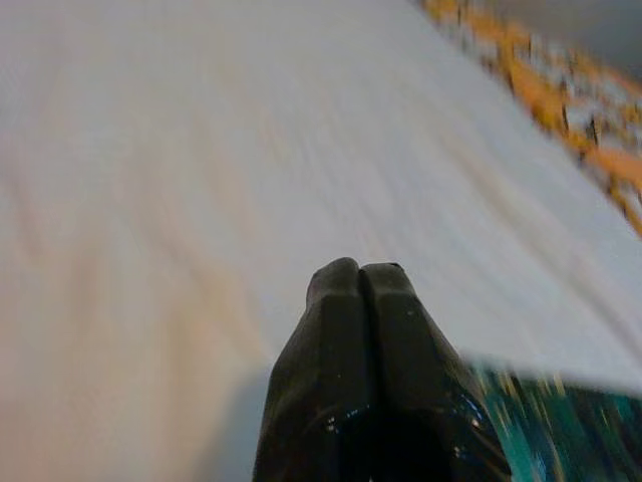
Q: distance between the spot at column 215, row 350 and the spot at column 533, row 238, in millimeters? Just the number. 254
How far away from the viewer does the spot at column 215, row 350 sit, in millimeters? Just the number. 157
Estimate depth: the spot at column 91, row 430. [millimeters] Just the number. 126
At what distance from the camera does the spot at column 227, row 221 appear, in millimeters? Just the number. 205
The spot at column 78, row 267 — depth, in millimeters? Just the number. 160
how far behind the spot at column 239, row 144, depth-wise, is the spot at column 533, row 238, in millimeters? Just the number. 56
Please report the distance between the lens and the spot at column 575, row 137. [millimeters] Just the number. 510
How far is the spot at column 239, row 144 located from the spot at column 575, row 137, in millimeters? Just the number. 454
